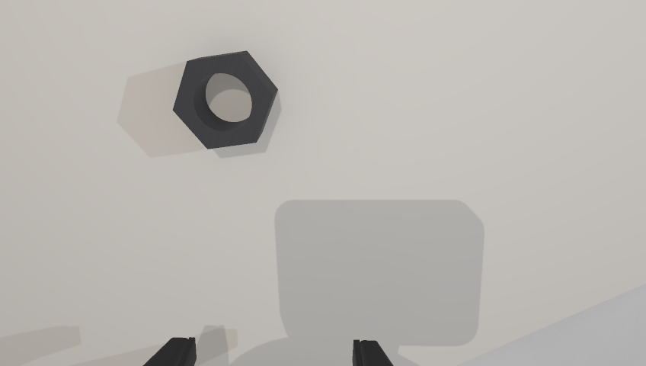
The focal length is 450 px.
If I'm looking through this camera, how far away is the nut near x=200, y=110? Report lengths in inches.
Looks like 5.3in.

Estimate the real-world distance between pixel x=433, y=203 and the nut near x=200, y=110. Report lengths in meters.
The distance is about 0.082m.

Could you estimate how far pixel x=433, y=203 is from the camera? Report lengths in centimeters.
15.4cm.

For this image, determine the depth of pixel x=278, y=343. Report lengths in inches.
The depth is 6.9in.

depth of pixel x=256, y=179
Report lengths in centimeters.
15.2cm or so.

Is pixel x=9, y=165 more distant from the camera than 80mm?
yes

